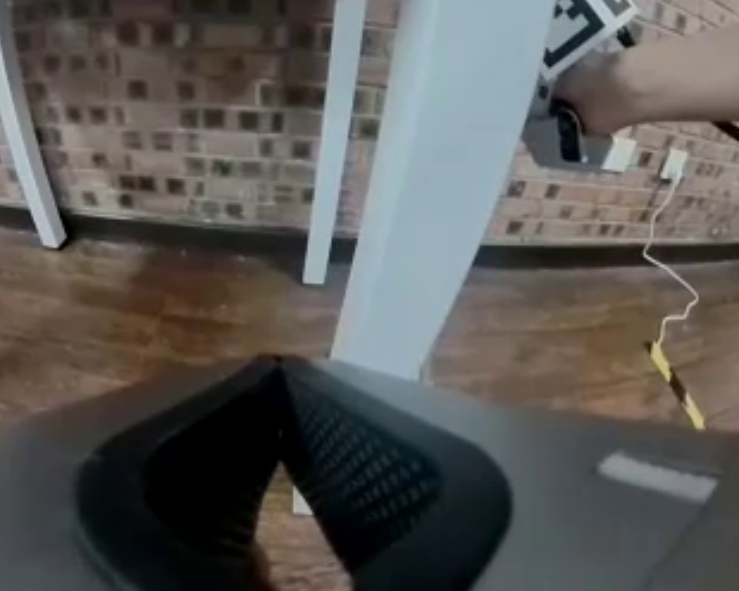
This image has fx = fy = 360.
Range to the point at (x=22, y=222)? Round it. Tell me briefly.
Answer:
In camera coordinates, the point at (x=22, y=222) has a depth of 73 cm.
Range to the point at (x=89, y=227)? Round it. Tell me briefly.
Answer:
In camera coordinates, the point at (x=89, y=227) has a depth of 78 cm.
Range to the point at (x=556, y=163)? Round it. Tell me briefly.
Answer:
In camera coordinates, the point at (x=556, y=163) has a depth of 29 cm.
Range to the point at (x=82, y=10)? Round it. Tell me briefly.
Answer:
In camera coordinates, the point at (x=82, y=10) has a depth of 40 cm.
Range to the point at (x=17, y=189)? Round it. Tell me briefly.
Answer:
In camera coordinates, the point at (x=17, y=189) has a depth of 66 cm.
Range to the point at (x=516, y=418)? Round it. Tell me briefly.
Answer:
In camera coordinates, the point at (x=516, y=418) has a depth of 8 cm.
